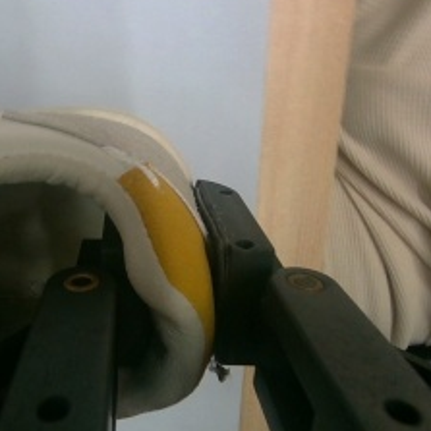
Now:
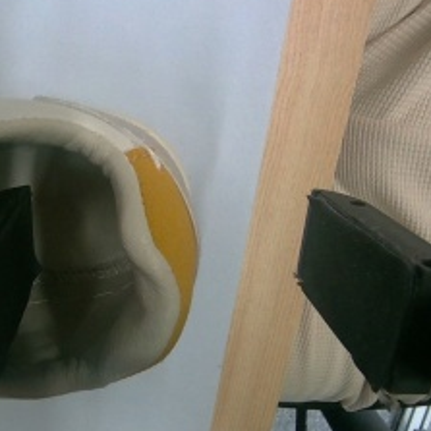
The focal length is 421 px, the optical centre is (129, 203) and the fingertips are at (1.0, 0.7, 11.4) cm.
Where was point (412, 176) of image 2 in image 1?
[419, 120]
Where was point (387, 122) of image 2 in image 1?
[391, 68]
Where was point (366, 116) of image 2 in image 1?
[370, 65]
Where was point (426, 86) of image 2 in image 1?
[427, 27]
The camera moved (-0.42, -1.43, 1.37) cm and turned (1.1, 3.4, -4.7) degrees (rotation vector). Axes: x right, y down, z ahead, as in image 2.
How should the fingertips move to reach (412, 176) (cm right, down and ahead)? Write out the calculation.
Match in image 1: (419, 120)
Lens distortion: small
With the camera's turn undone = (419, 120) rotated by (-1.1, -3.4, 4.7) degrees = (388, 153)
Disparity in x = 388 - 412 = -24 px
Pixels from centre = 388 - 129 = 259 px
Depth = (focal length * move right - pixels from centre * move ahead) / disparity = (421 * (-0.42) - 259 * 1.37) / (-24) = (-176.82 - 354.83) / (-24) = -531.65 / (-24) = 22.2 cm
Right of the camera ~ 15.1 cm
Down from the camera ~ -1.4 cm
Offset = (right, down, depth) - fingertips = (15.1, -1.4, 22.2) - (1.0, 0.7, 11.4) = (14.1, -2.1, 10.8) cm
Between the fingers? no
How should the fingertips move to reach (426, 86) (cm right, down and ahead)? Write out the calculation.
Match in image 1: (427, 27)
Lens distortion: small
With the camera's turn undone = (427, 27) rotated by (-1.1, -3.4, 4.7) degrees = (401, 66)
Disparity in x = 401 - 426 = -25 px
Pixels from centre = 401 - 129 = 272 px
Depth = (focal length * move right - pixels from centre * move ahead) / disparity = (421 * (-0.42) - 272 * 1.37) / (-25) = (-176.82 - 372.64) / (-25) = -549.46 / (-25) = 22.0 cm
Right of the camera ~ 15.7 cm
Down from the camera ~ -6.2 cm
Offset = (right, down, depth) - fingertips = (15.7, -6.2, 22.0) - (1.0, 0.7, 11.4) = (14.7, -6.9, 10.6) cm
Between the fingers? no
